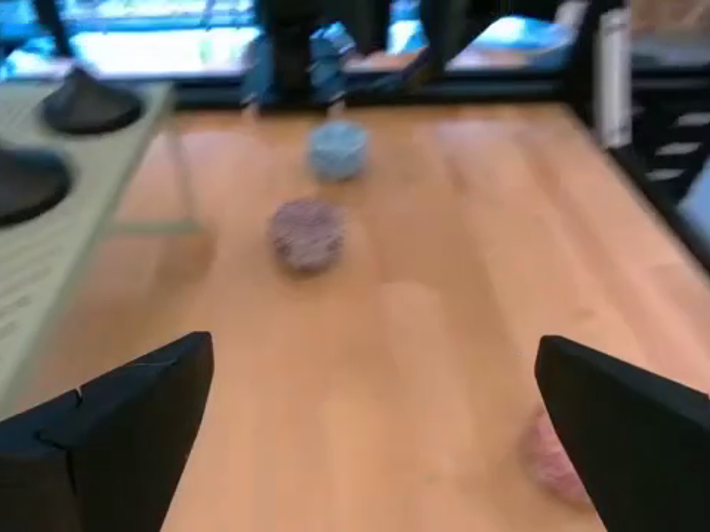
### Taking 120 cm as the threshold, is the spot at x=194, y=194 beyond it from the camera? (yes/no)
No.

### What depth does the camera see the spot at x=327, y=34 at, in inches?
About 24.2 in.

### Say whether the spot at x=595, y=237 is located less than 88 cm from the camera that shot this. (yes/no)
Yes.

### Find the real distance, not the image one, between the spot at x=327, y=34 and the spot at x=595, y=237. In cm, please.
Approximately 40.6 cm.

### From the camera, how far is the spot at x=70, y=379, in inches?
That's 12.8 in.

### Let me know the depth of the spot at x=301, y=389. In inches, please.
The camera is 13.0 in from the spot at x=301, y=389.

